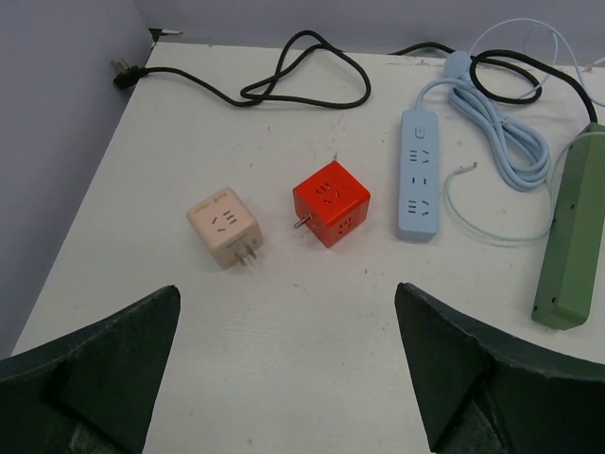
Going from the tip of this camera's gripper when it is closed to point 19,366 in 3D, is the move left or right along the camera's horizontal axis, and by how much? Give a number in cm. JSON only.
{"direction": "left", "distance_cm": 5.2}

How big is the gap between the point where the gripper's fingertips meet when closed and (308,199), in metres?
0.23

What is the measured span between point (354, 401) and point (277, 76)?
0.43 metres

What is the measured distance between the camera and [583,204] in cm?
37.4

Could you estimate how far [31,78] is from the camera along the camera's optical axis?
1.361 ft

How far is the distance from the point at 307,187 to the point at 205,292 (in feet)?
0.52

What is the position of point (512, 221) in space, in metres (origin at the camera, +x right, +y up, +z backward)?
(0.234, 0.010, -0.420)

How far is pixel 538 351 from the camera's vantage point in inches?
3.20

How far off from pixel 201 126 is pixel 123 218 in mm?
162

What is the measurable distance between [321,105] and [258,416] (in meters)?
0.38

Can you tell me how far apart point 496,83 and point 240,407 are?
1.723 ft

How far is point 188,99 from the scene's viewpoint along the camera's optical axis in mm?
527

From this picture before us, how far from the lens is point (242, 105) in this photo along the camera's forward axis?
1.665 ft

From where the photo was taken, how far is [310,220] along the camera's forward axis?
39.9 cm

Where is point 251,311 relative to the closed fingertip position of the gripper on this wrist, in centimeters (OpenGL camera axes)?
(-5.1, -6.1, -23.9)

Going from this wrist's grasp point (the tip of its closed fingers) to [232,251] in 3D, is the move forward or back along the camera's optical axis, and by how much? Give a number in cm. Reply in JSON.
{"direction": "forward", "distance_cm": 23.3}

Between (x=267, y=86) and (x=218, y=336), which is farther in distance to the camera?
(x=267, y=86)

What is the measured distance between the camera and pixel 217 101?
0.52 m

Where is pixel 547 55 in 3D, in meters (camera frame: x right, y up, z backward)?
(0.359, 0.262, -0.547)

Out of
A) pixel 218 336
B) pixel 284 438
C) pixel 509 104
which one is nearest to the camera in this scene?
pixel 284 438

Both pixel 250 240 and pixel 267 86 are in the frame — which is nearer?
pixel 250 240

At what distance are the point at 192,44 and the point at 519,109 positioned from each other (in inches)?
19.43

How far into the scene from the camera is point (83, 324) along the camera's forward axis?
38.9 centimetres

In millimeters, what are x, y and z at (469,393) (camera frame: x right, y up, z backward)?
(38, -38, -86)

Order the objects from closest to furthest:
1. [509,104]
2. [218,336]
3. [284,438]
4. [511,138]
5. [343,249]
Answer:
[284,438], [218,336], [343,249], [511,138], [509,104]

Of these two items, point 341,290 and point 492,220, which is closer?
point 341,290

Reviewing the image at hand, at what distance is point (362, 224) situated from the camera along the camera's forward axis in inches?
16.76
